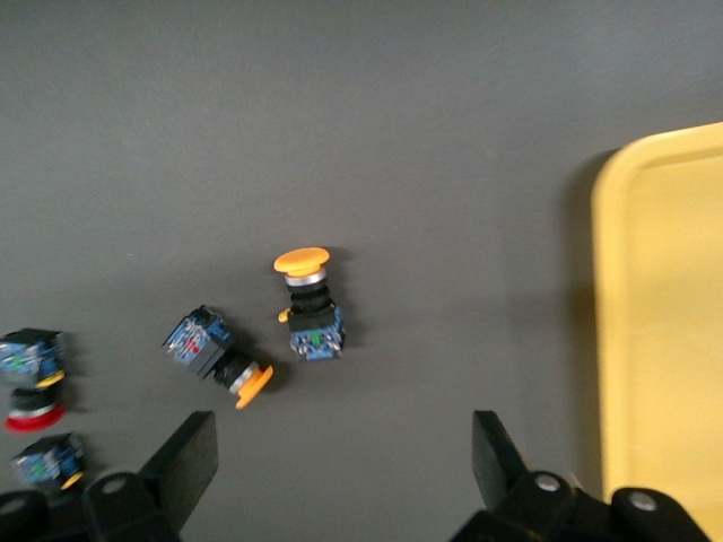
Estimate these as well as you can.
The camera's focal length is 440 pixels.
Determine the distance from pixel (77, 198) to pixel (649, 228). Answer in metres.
0.413 metres
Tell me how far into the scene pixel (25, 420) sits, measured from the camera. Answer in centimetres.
35.1 centimetres
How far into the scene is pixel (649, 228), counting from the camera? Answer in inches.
11.7 inches
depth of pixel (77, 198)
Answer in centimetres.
32.7 centimetres
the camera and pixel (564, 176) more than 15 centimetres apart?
yes
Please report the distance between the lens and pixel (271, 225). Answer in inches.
12.6 inches
